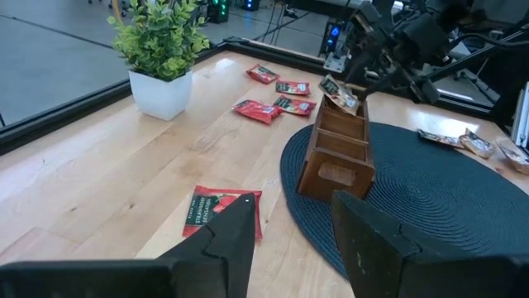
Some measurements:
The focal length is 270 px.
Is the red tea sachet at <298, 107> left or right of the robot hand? right
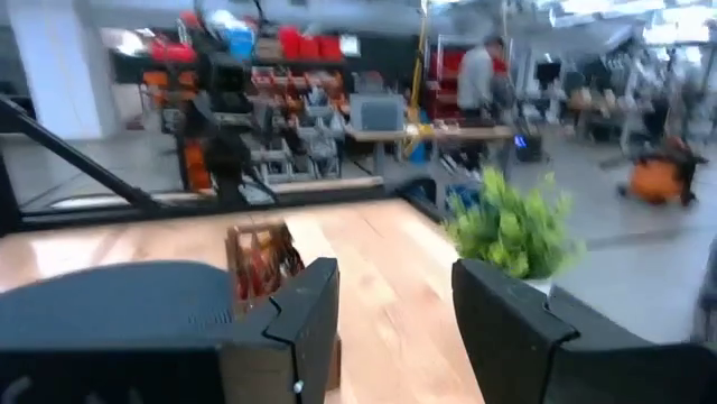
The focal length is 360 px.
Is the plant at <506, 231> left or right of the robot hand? right
